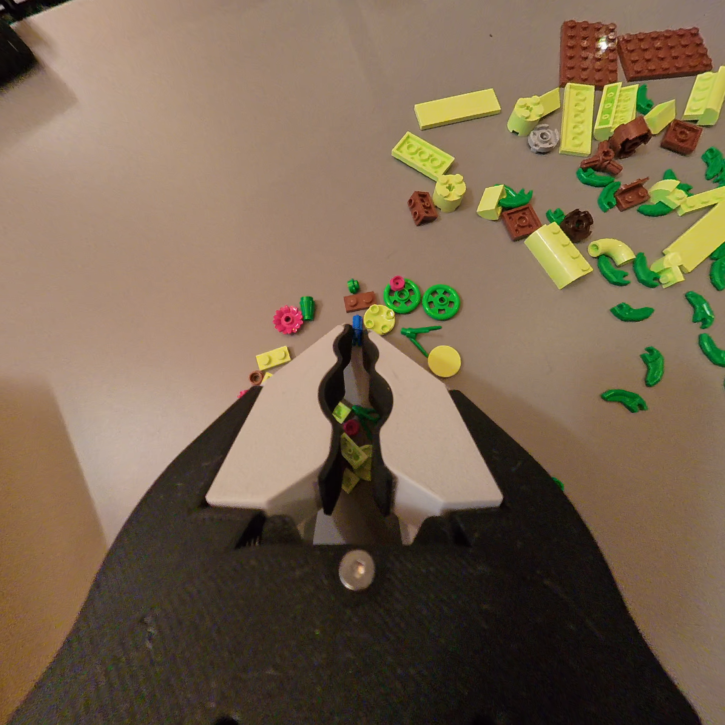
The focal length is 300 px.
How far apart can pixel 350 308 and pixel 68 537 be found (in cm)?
16.8

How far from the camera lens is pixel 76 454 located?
147 millimetres

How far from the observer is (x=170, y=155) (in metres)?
0.181

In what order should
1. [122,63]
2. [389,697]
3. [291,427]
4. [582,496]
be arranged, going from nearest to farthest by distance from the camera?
[389,697] → [291,427] → [582,496] → [122,63]

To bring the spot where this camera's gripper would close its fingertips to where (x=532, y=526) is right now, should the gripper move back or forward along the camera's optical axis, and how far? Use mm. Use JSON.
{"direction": "back", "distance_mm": 93}

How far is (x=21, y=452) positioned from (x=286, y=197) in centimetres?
18.6

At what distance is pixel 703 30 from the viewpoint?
19.0cm

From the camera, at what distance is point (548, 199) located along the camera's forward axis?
0.555 feet

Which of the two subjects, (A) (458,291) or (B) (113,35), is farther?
(B) (113,35)

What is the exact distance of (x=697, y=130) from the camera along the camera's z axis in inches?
6.69

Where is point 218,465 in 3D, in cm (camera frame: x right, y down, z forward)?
(-3.4, 2.4, 7.2)

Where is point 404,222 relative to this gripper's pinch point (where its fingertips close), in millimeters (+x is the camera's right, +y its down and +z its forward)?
(24, -63, 16)

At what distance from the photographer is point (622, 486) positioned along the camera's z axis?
13.8 centimetres

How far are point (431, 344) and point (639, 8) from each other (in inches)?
10.40

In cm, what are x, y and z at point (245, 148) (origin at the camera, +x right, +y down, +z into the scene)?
(-7.0, -12.8, 18.1)

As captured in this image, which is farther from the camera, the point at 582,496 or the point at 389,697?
the point at 582,496

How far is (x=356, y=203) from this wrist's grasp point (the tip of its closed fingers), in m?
0.078

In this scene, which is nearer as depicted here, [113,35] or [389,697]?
[389,697]

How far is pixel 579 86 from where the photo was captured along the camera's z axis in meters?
0.181

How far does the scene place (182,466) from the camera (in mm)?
71

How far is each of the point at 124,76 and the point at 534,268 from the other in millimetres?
278

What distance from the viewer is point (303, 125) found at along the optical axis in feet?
0.602

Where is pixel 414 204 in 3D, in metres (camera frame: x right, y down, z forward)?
(0.028, -0.086, 0.165)

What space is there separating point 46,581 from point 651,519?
0.885 ft

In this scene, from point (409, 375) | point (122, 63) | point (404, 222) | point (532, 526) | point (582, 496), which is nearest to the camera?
point (532, 526)

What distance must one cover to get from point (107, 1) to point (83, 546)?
34.0cm

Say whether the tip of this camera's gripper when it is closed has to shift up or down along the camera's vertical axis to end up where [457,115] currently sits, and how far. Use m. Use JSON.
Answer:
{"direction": "up", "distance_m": 0.130}
